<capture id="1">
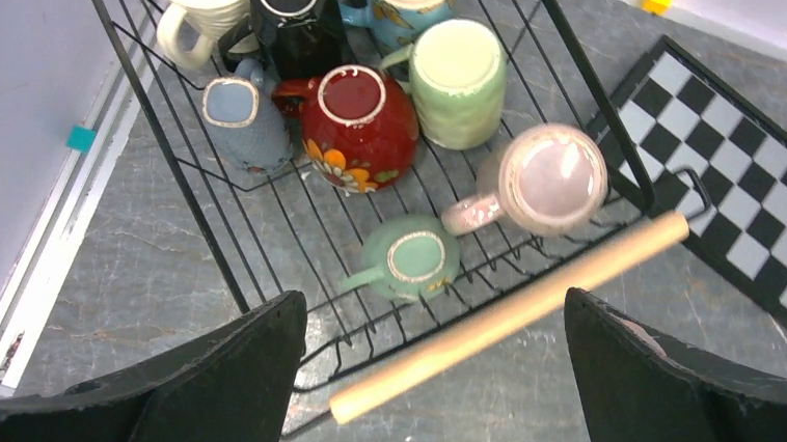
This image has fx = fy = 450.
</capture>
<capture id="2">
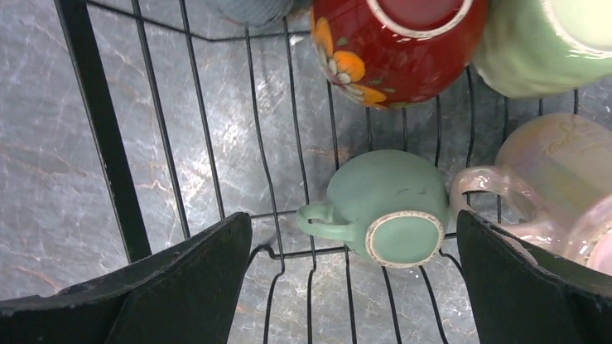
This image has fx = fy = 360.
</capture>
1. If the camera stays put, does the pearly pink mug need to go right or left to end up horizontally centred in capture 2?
left
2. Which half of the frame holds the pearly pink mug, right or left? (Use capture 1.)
right
